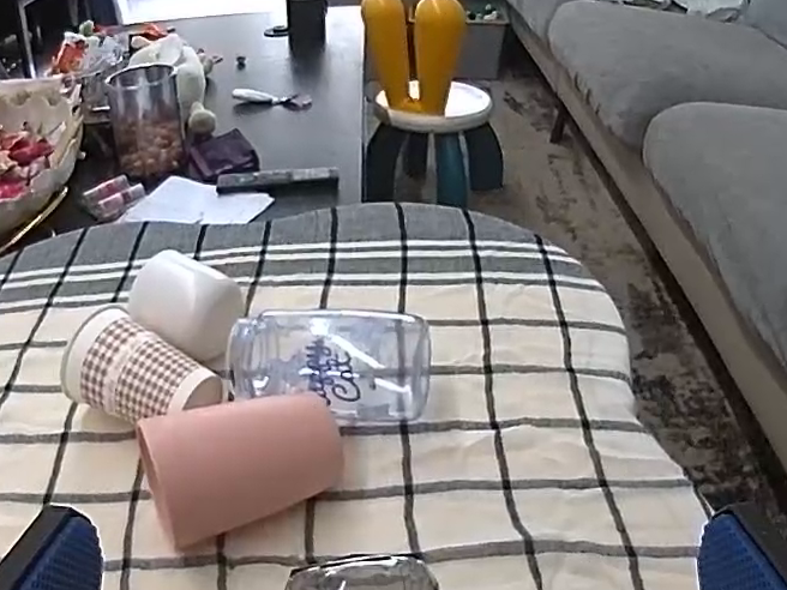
If you swept your gaze across the photo from one side edge to the other, which edge, left or right, should you start from to reach the pink cup at <224, 465> as late as possible?
Answer: Right
If the image is revealed gradually from the bottom up, which of the pink cup at <224, 465> or the white cup at <192, 303> appears first?
Answer: The pink cup
Suppose the pink cup at <224, 465> and a cup placed at the exact middle of the image trade positions. Which way does the pink cup at <224, 465> travel, left or right?
Answer: Right
